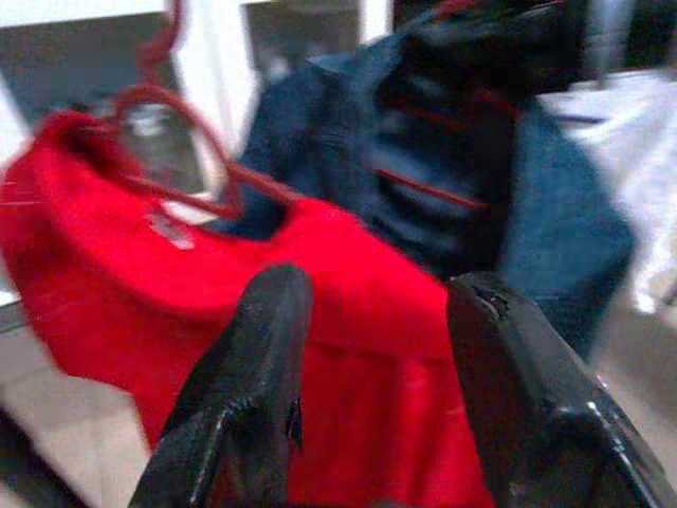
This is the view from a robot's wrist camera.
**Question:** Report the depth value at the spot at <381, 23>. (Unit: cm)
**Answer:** Approximately 86 cm.

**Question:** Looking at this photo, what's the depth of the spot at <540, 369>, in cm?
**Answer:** Approximately 6 cm.

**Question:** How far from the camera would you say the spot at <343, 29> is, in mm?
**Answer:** Approximately 877 mm.

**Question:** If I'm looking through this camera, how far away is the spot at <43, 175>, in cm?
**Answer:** Approximately 20 cm.

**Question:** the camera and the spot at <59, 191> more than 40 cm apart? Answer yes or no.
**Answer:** No.

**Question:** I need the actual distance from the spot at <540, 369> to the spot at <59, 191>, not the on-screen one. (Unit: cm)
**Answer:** Approximately 22 cm.

